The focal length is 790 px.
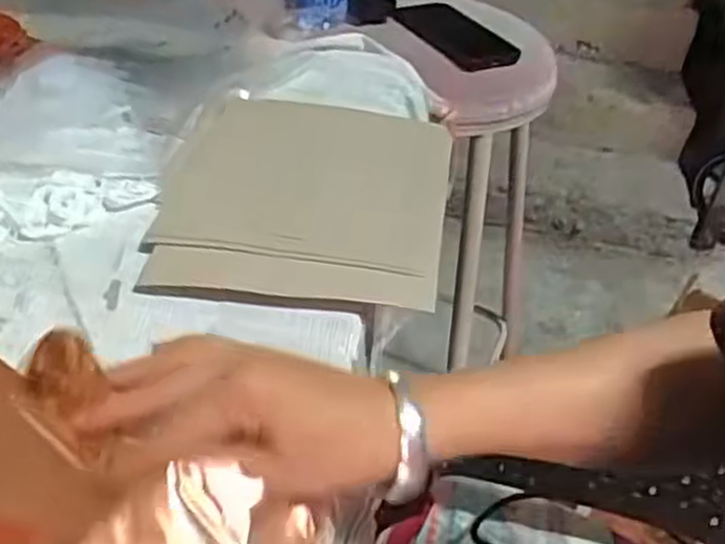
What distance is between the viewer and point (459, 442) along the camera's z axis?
385mm

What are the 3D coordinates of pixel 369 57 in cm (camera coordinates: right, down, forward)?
(0.7, -21.7, 79.0)

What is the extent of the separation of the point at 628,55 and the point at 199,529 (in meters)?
1.973

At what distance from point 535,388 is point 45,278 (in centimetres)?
32.8

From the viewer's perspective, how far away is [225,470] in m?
0.342

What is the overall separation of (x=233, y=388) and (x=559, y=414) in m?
0.163

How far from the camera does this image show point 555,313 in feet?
5.402

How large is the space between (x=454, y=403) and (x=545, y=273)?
4.778 ft

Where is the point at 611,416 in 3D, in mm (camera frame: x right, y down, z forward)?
(125, 73, 398)

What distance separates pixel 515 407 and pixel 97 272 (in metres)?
0.298

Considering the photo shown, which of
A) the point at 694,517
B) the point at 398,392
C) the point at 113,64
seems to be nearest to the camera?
the point at 398,392

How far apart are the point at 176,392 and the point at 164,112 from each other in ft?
1.299

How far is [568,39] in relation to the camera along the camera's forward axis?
6.423 feet

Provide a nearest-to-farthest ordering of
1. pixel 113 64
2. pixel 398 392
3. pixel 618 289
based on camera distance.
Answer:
pixel 398 392, pixel 113 64, pixel 618 289

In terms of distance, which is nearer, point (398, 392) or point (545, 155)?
point (398, 392)

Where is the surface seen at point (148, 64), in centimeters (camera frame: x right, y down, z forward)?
(-19.9, -19.4, 72.9)

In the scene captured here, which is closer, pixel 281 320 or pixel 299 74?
pixel 281 320

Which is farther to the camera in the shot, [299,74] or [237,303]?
[299,74]

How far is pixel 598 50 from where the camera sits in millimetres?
1980

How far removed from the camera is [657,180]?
1838mm

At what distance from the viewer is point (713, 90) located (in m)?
1.804

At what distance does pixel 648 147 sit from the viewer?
6.058ft

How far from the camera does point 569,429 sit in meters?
0.395
